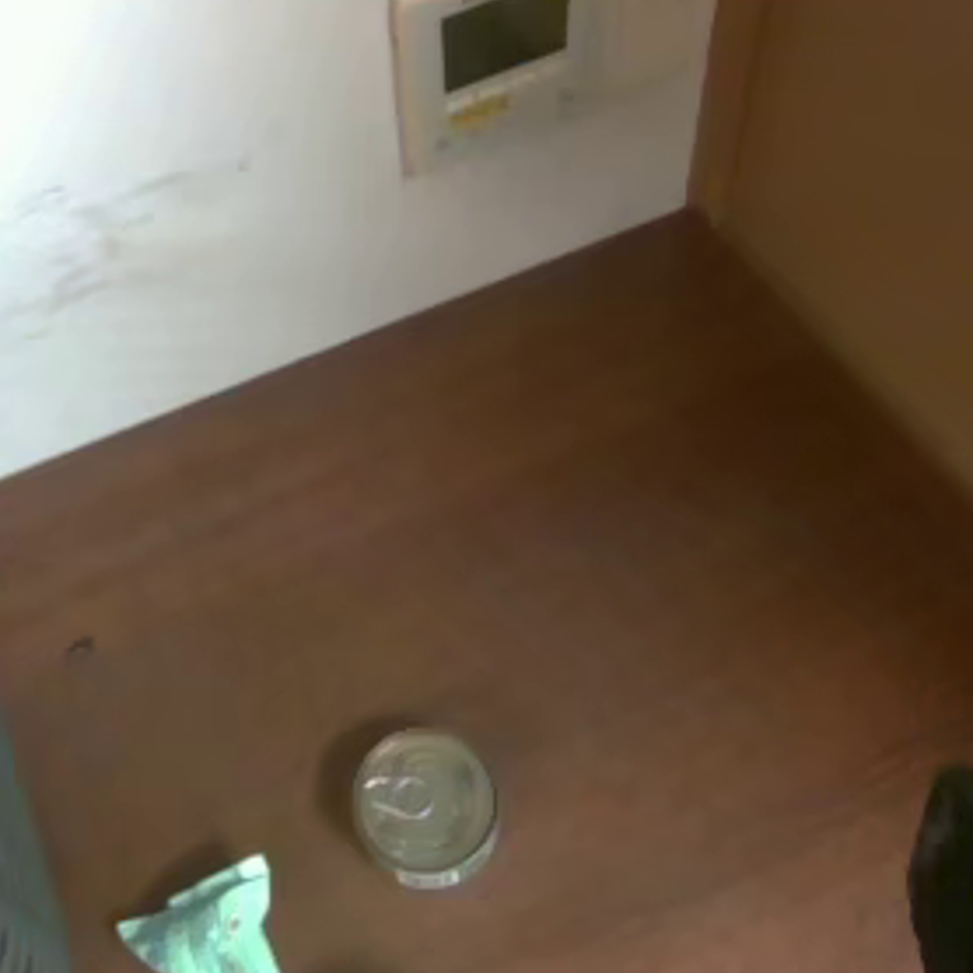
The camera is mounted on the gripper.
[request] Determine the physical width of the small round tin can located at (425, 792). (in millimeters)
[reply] 71 millimeters
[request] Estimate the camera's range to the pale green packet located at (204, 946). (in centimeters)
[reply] 53.4 centimeters
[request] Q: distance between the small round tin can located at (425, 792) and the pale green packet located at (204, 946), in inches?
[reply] 5.2 inches
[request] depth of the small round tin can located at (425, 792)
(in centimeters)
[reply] 58.4 centimeters
